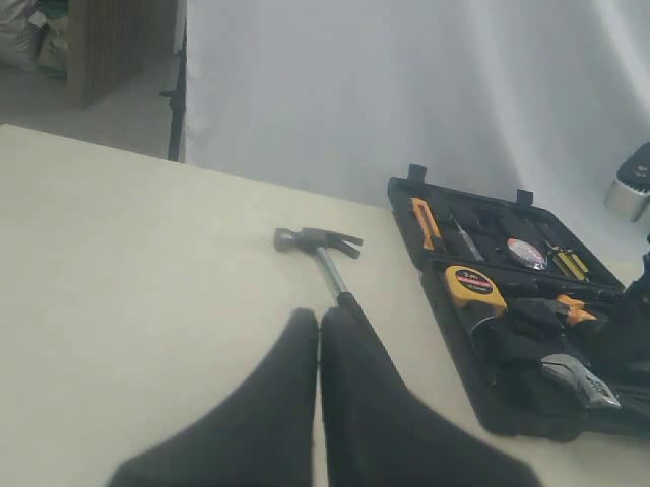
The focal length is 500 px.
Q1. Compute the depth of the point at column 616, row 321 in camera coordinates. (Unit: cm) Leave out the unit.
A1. 40.7

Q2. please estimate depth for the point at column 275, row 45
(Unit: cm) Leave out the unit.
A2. 63.6

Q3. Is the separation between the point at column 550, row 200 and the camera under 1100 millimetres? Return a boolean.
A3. True

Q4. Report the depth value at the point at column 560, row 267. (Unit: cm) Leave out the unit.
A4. 55.4

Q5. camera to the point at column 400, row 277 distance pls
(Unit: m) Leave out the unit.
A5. 0.501

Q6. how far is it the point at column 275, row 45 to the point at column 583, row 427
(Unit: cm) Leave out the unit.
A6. 52.4

